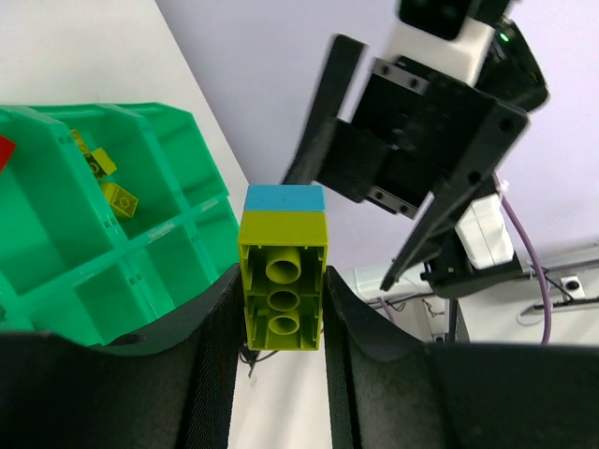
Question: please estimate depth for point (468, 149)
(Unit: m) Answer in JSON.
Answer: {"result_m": 0.210}

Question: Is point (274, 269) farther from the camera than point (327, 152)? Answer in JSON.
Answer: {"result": false}

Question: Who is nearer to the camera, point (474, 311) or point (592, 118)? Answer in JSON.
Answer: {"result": "point (592, 118)"}

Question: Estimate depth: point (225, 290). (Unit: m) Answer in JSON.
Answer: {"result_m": 0.111}

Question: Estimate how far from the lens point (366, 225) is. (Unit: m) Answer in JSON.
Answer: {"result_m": 0.915}

